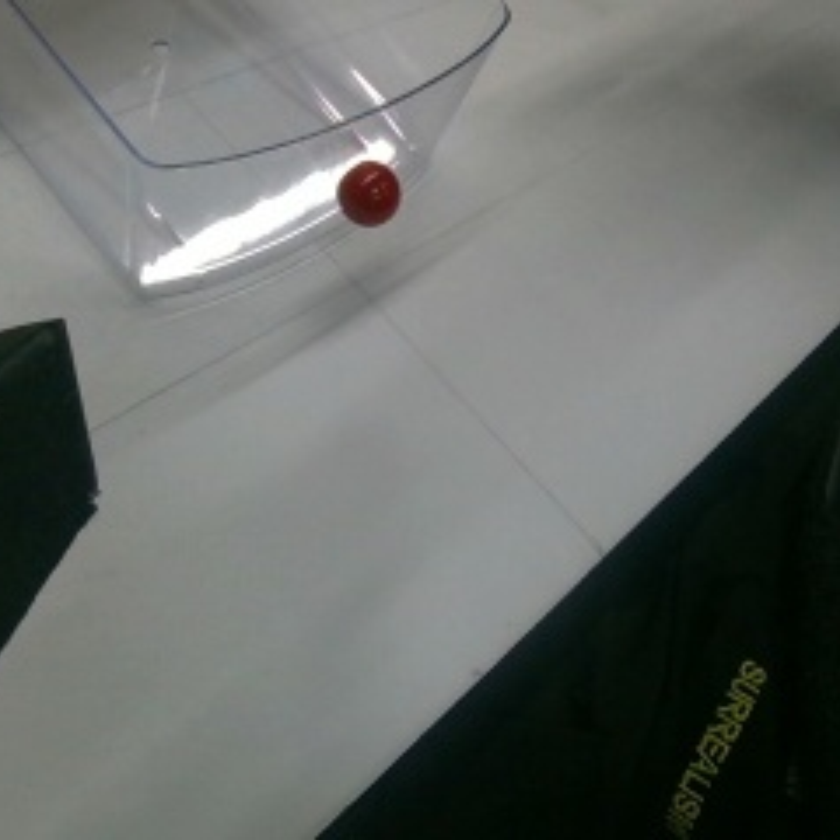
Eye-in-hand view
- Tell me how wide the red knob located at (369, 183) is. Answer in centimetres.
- 1.6 centimetres
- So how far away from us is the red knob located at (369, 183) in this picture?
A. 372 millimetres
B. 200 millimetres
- B.
